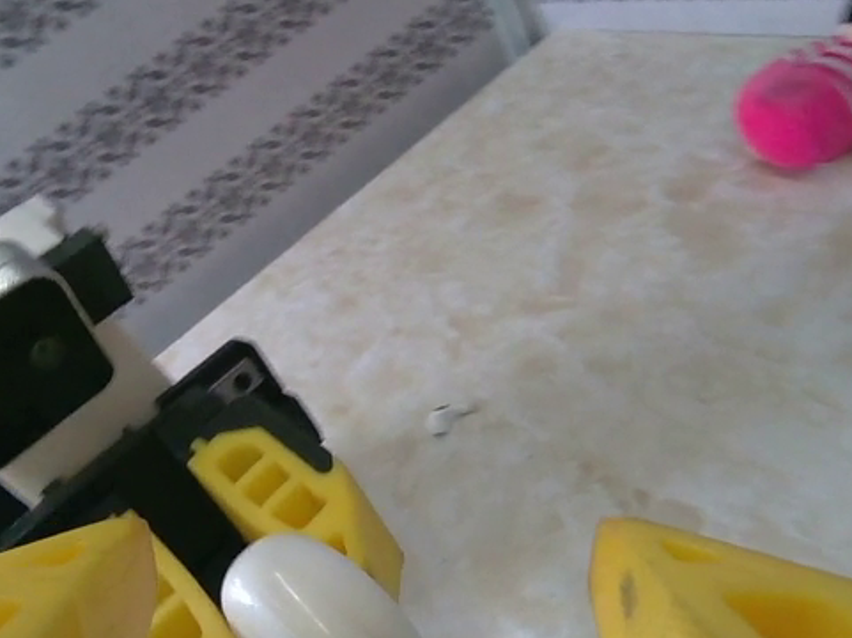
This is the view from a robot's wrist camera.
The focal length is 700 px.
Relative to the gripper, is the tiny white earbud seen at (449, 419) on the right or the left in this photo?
right
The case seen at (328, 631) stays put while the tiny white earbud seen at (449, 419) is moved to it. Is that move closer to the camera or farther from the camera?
closer
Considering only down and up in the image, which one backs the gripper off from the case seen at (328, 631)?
up
